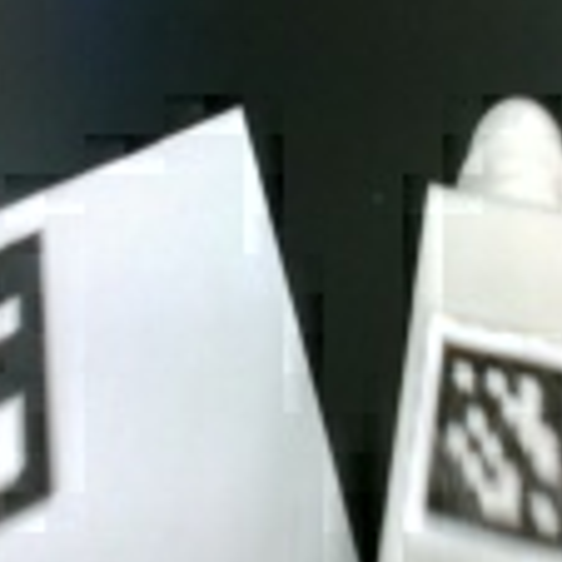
| sensor-to-pixel (32, 206) distance | 190 mm. |
| sensor-to-pixel (385, 266) distance | 166 mm. |
| sensor-to-pixel (320, 420) distance | 149 mm. |
| sensor-to-pixel (156, 266) distance | 175 mm. |
| sensor-to-pixel (534, 206) distance | 117 mm. |
| sensor-to-pixel (87, 524) distance | 145 mm. |
| pixel (544, 285) range from camera | 110 mm. |
